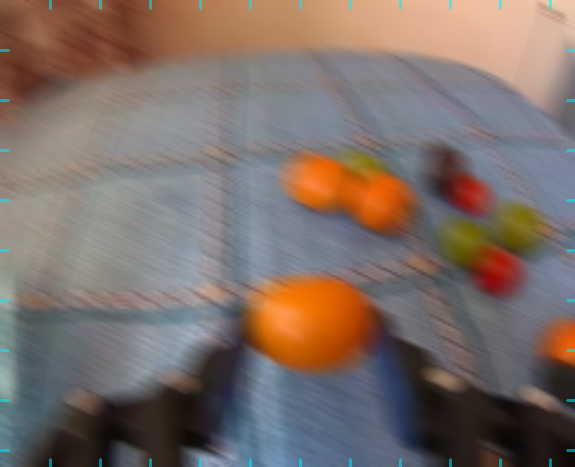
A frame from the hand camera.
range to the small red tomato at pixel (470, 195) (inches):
8
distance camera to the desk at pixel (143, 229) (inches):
8
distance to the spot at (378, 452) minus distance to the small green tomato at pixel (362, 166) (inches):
-4
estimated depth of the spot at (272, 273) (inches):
7
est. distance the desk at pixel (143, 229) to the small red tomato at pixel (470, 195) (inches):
9
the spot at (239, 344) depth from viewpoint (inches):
4
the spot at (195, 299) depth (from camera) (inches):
7
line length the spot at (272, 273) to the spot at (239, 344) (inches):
3
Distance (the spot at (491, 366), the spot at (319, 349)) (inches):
5
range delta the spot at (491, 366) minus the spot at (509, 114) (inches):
-7
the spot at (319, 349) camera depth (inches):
4
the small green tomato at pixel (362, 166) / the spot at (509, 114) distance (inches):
10
